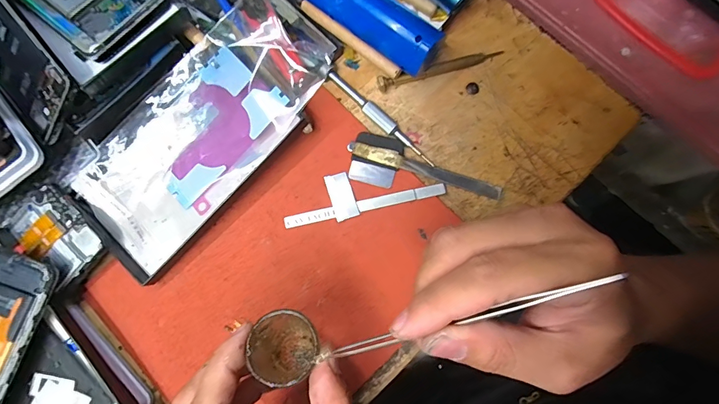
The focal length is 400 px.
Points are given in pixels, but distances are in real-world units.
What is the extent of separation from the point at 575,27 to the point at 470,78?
12.1 cm

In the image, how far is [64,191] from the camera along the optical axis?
0.30m

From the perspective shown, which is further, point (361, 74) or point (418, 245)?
point (361, 74)

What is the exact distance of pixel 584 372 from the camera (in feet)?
0.55

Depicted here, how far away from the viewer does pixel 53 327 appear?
0.28m

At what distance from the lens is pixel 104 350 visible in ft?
0.96

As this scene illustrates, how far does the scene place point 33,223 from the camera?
0.29 meters

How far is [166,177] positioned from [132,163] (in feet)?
0.09

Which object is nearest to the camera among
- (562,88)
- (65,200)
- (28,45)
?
(28,45)

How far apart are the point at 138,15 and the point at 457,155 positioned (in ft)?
0.85

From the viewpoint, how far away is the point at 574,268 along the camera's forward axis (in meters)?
0.15

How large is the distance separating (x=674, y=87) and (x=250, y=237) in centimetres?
39.4

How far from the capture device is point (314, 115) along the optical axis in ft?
1.08

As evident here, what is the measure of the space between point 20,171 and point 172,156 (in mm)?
95

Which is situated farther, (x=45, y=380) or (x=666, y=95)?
(x=666, y=95)

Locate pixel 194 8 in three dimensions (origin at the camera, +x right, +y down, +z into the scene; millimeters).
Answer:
(-137, -161, 330)

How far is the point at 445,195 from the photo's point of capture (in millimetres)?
318

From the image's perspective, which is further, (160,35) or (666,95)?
(666,95)

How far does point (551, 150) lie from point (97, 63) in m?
0.35

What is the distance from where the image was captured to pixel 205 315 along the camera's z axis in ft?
0.99

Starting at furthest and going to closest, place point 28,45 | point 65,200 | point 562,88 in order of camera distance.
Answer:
point 562,88 → point 65,200 → point 28,45

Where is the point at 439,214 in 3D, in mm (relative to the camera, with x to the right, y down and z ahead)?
(63, 10, 310)

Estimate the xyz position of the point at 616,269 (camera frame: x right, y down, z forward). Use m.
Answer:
(0.098, 0.026, 0.151)
